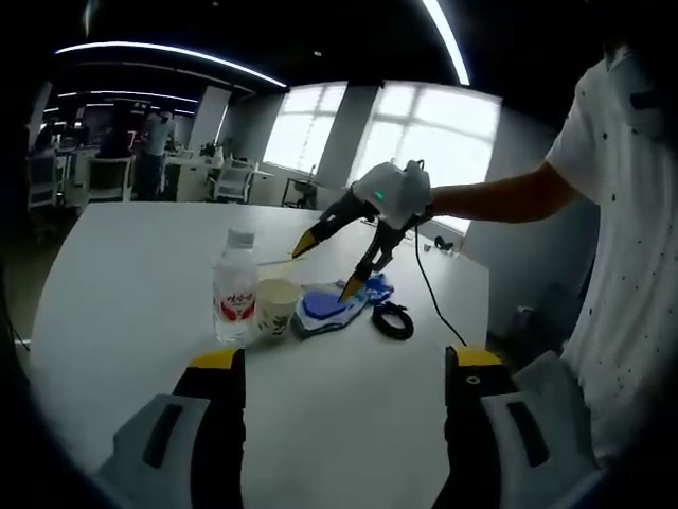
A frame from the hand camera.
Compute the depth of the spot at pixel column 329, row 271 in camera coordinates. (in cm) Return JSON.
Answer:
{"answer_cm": 64.1}
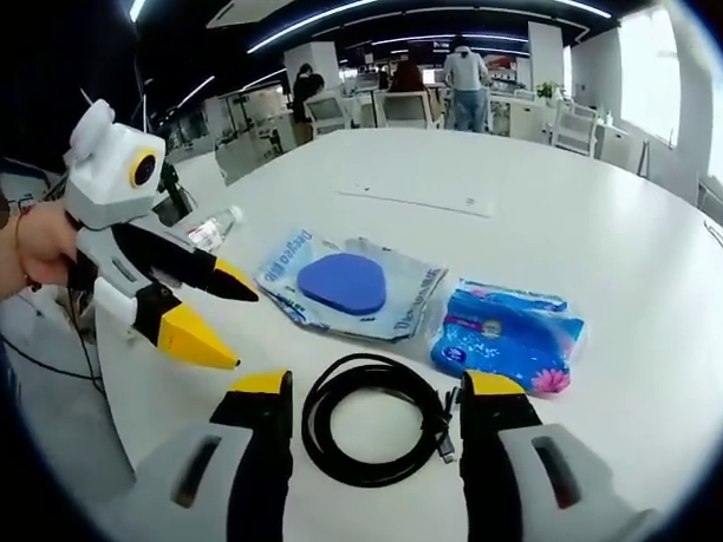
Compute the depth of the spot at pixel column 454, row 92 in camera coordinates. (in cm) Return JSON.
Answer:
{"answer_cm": 200.6}
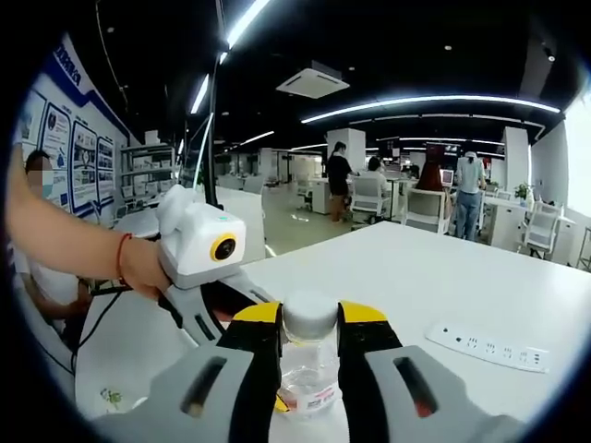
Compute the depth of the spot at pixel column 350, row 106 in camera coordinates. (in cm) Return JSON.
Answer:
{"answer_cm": 403.0}
